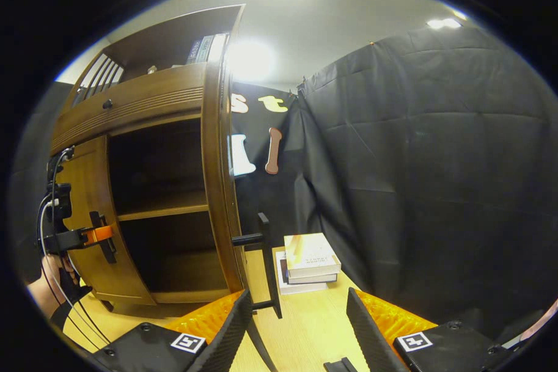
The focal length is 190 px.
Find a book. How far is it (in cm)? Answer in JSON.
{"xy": [312, 260], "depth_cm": 62.4}
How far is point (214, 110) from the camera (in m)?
0.095
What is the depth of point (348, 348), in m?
0.354
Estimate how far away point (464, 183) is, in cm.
50.1
